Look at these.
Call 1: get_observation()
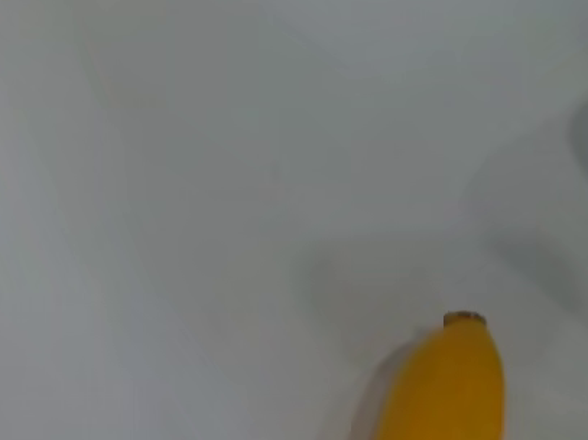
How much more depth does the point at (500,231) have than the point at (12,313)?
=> around 5.6 centimetres
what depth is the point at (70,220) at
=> around 34.0 centimetres
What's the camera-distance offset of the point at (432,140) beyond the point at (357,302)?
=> around 5.6 centimetres
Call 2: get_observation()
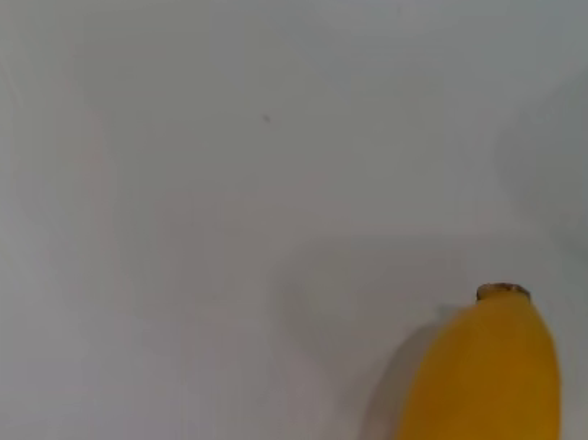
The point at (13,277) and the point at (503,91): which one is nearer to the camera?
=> the point at (13,277)
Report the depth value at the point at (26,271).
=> around 25.7 centimetres
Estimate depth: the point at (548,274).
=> around 28.6 centimetres
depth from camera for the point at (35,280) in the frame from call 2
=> around 25.6 centimetres
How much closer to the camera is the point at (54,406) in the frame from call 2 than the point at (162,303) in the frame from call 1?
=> 8.9 centimetres
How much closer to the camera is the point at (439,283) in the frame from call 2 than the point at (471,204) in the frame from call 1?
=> 9.7 centimetres
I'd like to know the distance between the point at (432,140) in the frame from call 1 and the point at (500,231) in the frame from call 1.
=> around 5.3 centimetres
